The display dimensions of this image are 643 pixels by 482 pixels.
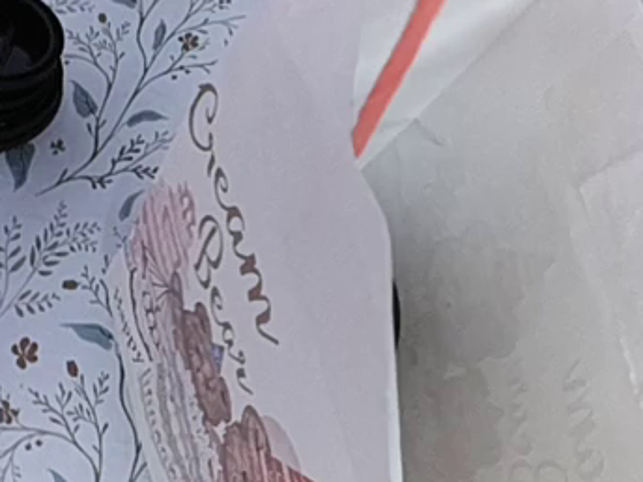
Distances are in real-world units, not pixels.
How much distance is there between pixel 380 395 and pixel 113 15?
411 millimetres

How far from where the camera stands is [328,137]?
0.421 ft

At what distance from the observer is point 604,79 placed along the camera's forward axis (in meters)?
0.187

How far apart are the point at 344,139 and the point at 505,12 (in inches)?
4.56

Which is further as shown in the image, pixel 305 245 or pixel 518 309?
pixel 518 309

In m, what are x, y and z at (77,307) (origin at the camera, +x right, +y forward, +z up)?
(-0.142, 0.352, -0.038)

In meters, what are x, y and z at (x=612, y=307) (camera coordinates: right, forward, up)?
(0.096, 0.196, -0.023)

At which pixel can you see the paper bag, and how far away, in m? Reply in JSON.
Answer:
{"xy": [593, 352], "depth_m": 0.204}

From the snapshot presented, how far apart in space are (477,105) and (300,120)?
0.383ft

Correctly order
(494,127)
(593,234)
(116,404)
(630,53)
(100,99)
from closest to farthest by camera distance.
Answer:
(630,53)
(593,234)
(494,127)
(116,404)
(100,99)

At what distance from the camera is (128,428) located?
1.094 ft

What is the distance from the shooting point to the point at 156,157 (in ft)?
1.318

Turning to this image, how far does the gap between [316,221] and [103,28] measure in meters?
0.368

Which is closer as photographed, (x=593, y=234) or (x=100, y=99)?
(x=593, y=234)

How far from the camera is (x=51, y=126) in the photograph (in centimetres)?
39.0

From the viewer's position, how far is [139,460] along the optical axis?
328 millimetres

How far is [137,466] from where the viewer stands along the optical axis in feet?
1.071

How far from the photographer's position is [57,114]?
39.4 cm
